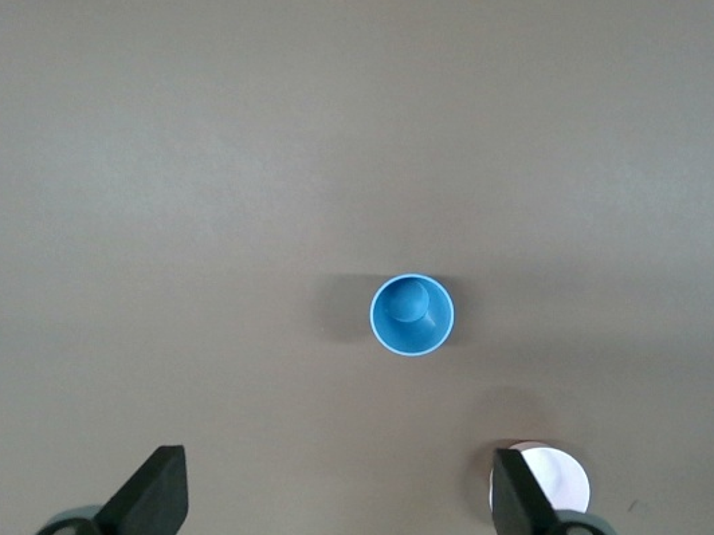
How far is point (x=644, y=199) located from the cup at (x=412, y=315)? I need it in cm. Roughly is fine. Number only. Answer: 31
Give me the range from the camera to point (x=685, y=305). I need it in cm. Roughly is fine. Number only. Answer: 62
Estimate the camera's range to point (x=251, y=480). I need it in cm. Roughly is fine. Number only. Answer: 65
How far is it from point (x=82, y=433) over to point (x=285, y=429)? I need it in cm. Roughly is fine. Number only. Answer: 25
In this picture, how far from the camera is point (x=644, y=199)? I need it in cm. Roughly is fine. Number only. Answer: 61
